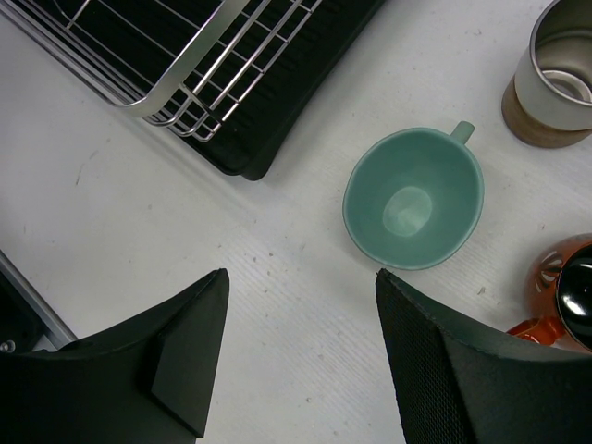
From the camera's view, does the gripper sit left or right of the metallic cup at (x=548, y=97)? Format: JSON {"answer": "left"}
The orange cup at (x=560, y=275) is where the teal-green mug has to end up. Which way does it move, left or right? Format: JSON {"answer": "right"}
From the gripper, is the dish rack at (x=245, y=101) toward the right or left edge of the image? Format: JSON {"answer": "left"}
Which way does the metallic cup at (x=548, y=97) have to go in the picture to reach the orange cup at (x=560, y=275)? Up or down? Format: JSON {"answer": "down"}
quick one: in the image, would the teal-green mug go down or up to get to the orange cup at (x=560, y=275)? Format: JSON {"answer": "down"}
